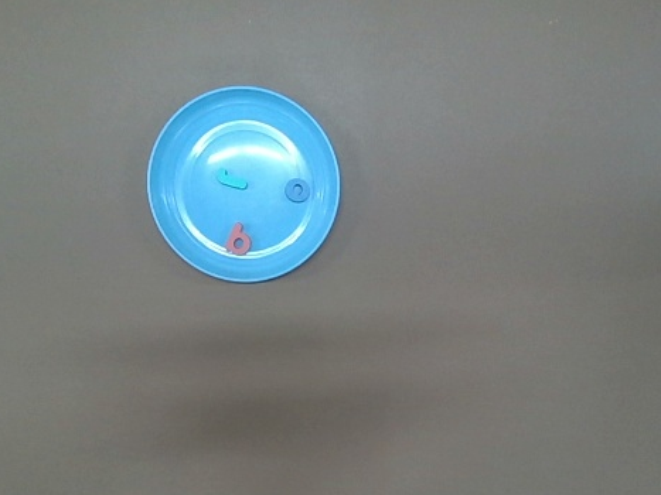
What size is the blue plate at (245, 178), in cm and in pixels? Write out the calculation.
True size ≈ 19.8 cm
Edges: (243, 86), (243, 282)
Size in the image = 282 - 86 = 196 px
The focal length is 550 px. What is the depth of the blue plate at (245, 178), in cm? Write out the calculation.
Distance = focal length × true size / size in the image = 550 × 19.8 / 196 = 55.6 cm
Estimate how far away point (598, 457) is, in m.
0.666
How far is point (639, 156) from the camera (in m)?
0.596
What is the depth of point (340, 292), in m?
0.613
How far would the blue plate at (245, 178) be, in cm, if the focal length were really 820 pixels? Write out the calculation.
Distance = focal length × true size / size in the image = 820 × 19.8 / 196 = 82.8 cm
